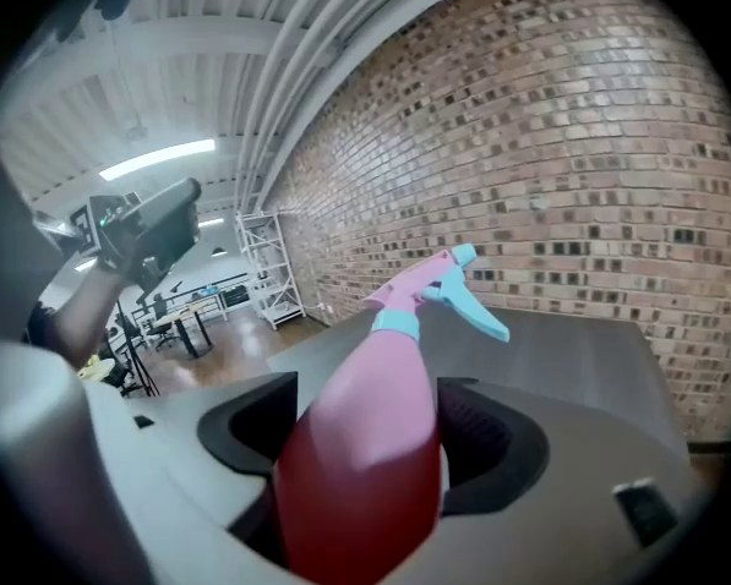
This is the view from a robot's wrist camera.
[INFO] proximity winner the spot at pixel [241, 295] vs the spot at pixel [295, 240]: the spot at pixel [295, 240]
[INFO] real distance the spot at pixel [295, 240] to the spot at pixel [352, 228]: 1.39 m
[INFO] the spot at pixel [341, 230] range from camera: 1.56 m
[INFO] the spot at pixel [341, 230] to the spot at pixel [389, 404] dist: 1.62 m
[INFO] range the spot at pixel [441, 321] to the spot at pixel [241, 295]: 5.58 m
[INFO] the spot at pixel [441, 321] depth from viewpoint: 0.73 m
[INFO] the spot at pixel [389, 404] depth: 0.07 m
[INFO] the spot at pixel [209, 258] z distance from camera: 4.18 m
